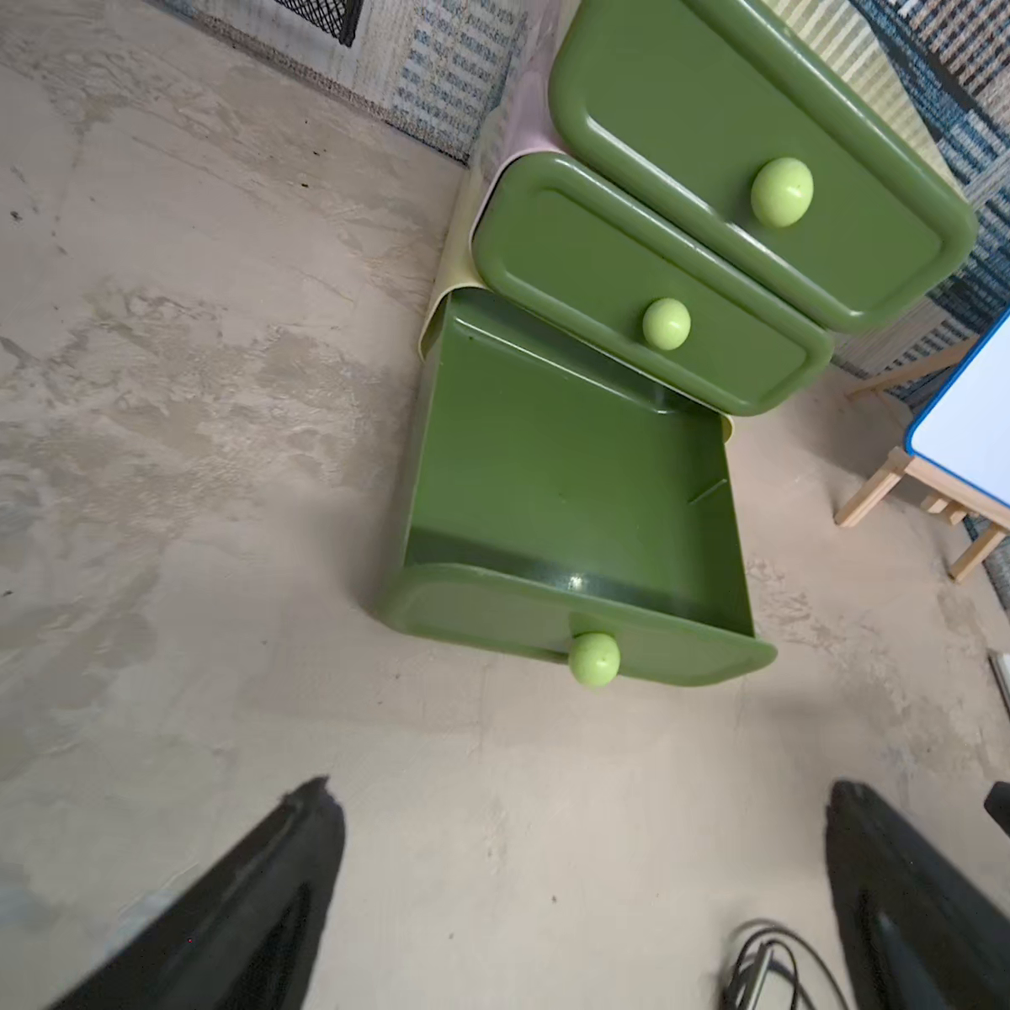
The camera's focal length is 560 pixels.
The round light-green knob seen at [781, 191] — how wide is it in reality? Approx. 2.3 centimetres.
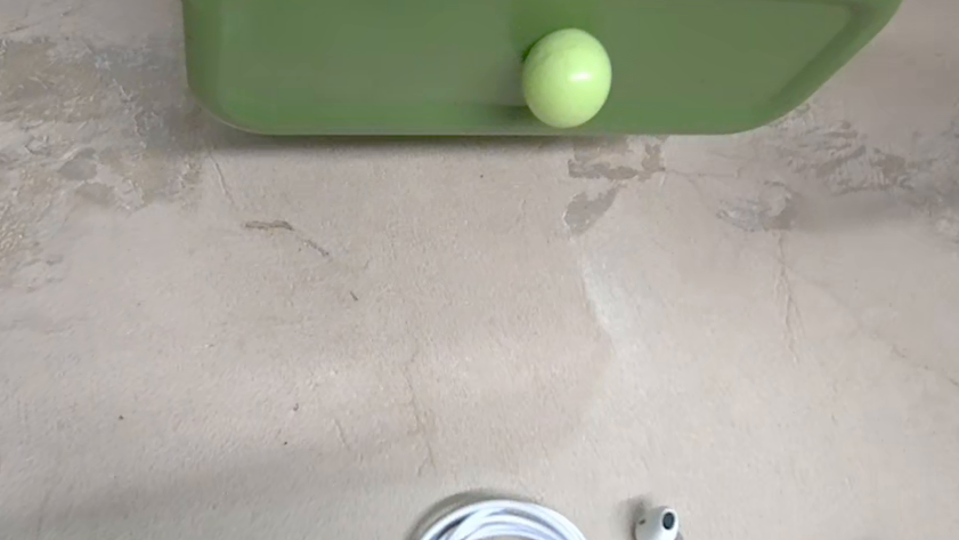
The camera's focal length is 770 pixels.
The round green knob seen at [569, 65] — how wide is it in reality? Approx. 2.3 centimetres.
